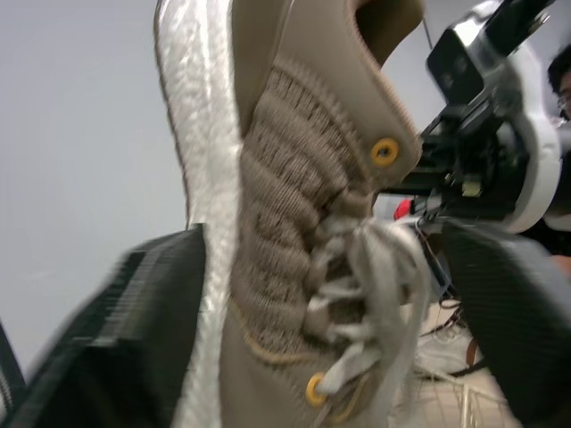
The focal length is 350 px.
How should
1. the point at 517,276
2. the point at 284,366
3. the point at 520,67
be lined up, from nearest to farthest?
1. the point at 517,276
2. the point at 284,366
3. the point at 520,67

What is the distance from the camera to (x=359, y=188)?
4.24 inches

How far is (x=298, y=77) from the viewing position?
0.333ft

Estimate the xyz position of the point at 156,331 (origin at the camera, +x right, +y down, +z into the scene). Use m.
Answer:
(-0.024, 0.022, 0.064)

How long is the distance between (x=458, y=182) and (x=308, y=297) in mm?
101

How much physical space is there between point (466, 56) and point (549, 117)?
0.149ft

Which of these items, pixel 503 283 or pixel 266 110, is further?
pixel 266 110

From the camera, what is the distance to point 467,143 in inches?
6.24

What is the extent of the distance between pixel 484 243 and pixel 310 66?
66mm

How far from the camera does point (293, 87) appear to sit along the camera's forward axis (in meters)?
0.102

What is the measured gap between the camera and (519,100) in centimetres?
14.9

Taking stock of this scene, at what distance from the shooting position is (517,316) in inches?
2.72

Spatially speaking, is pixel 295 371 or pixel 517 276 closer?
pixel 517 276

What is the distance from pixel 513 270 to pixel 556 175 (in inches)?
4.19

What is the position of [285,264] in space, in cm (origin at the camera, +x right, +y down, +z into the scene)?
(-0.1, 1.6, 10.1)

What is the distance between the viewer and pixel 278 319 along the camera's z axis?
0.328ft

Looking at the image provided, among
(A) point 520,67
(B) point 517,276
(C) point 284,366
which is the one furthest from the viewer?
(A) point 520,67

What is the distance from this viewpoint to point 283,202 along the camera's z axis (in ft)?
0.334

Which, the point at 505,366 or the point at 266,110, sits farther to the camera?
the point at 266,110

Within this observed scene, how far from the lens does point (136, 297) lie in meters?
0.063

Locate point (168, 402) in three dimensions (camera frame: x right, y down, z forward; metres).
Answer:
(-0.024, 0.038, 0.068)

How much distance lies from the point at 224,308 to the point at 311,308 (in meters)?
0.025

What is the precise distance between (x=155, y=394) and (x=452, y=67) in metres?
0.176
